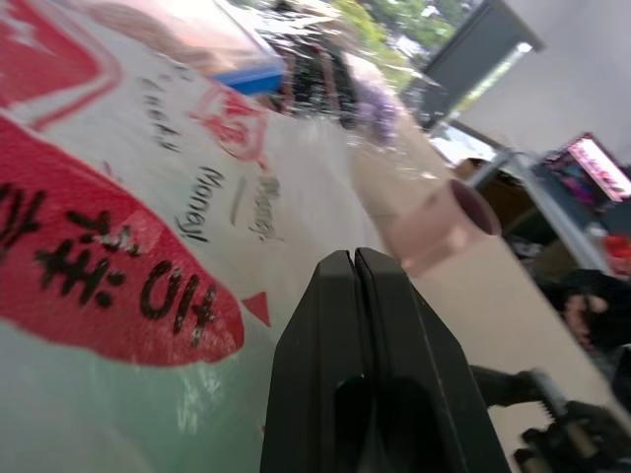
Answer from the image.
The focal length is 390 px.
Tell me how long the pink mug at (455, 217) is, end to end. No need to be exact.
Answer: I'd say 11 centimetres.
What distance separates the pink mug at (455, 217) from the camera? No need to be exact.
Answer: 37 centimetres or so.
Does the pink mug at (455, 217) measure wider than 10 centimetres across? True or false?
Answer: false
